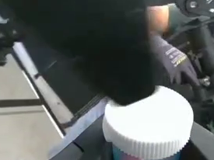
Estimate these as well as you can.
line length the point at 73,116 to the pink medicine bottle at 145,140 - 2311 mm.
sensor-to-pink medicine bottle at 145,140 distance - 65 mm.
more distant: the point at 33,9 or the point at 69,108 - The point at 69,108.
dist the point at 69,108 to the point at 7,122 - 685 mm.
